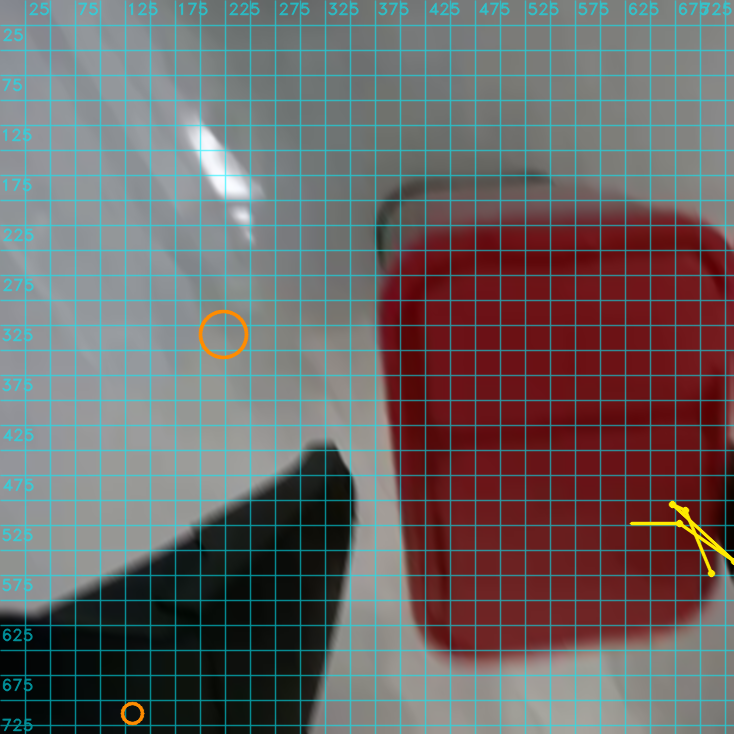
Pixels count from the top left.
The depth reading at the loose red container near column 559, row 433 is 86 mm.
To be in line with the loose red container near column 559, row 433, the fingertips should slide 1 mm right.
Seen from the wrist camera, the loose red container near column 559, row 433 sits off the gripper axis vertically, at 18 mm up.
